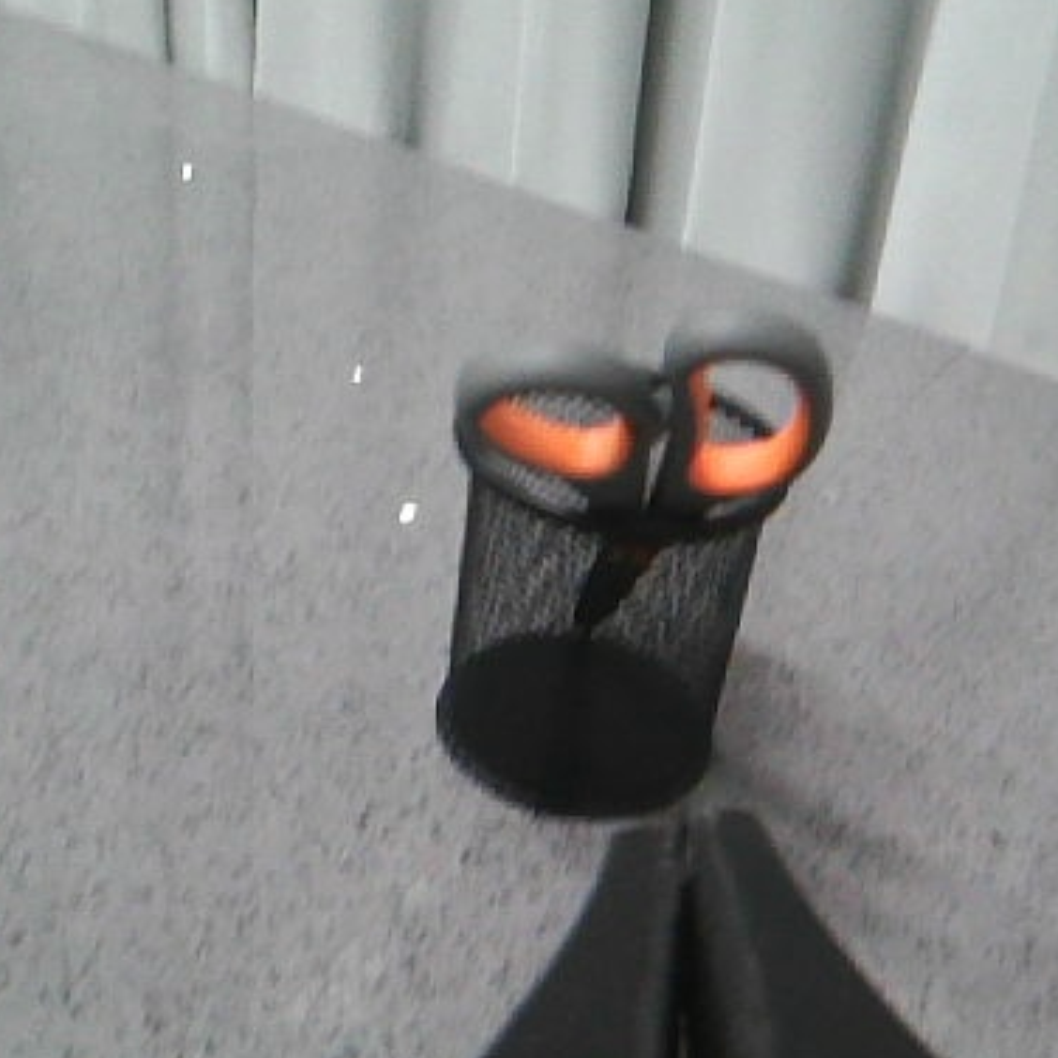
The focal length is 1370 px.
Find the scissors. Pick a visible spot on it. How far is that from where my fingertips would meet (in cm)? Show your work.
Where the fingertips would meet: pixel (700, 921), depth ≈ 11.7 cm
Scissors: pixel (665, 485), depth ≈ 30.4 cm
Ahead = object depth - fingertip depth = 30.4 - 11.7 = 18.7 cm
Right of the fingertips ≈ -0.7 cm
Down from the fingertips ≈ -4.6 cm
Straight-line distance = sqrt(ahead^2 + right^2 + down^2) = sqrt(18.7^2 + (-0.7)^2 + (-4.6)^2) = 19.3 cm
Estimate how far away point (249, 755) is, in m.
0.371
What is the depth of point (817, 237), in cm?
75.9
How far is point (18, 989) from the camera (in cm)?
29.8
